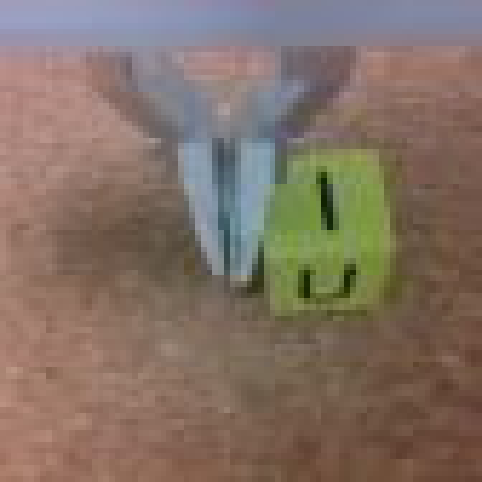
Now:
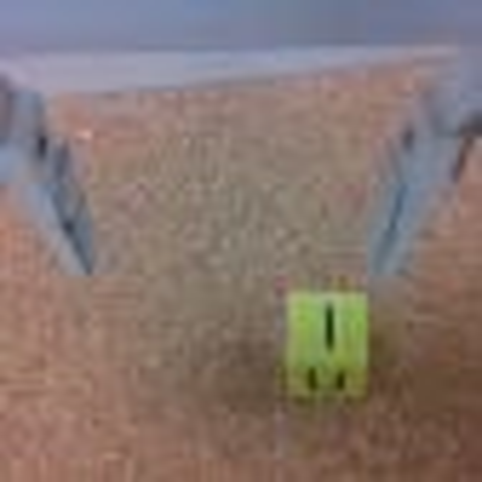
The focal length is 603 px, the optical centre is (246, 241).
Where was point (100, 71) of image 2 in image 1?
out of view
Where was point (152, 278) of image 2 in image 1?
[119, 167]
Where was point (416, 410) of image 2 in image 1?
out of view
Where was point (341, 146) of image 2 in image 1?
out of view
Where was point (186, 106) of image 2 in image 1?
out of view
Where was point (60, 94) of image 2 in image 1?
out of view
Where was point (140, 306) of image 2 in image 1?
[107, 207]
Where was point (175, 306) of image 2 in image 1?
[157, 203]
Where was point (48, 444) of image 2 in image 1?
out of view
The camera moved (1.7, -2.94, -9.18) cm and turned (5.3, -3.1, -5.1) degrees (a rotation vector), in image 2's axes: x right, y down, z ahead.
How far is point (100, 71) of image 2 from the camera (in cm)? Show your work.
Same point in image 1: out of view, so can't triangulate
Estimated depth ≈ 43.5 cm
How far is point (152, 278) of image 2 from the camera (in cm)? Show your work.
Same point in image 1: (119, 167)
Lens distortion: small
Corrected for the turn = (119, 167) rotated by (-5.3, 3.1, 5.1) degrees = (158, 214)
Parallax in y = 214 - 278 = -64 px
Pixels from centre = 214 - 241 = -27 px
Depth = (focal length × move down - pixels from centre × move ahead) / parallax = (603 × (-2.94) - (-27) × (-9.18)) / (-64) = (-1772.82 - 247.86) / (-64) = -2020.68 / (-64) = 31.6 cm
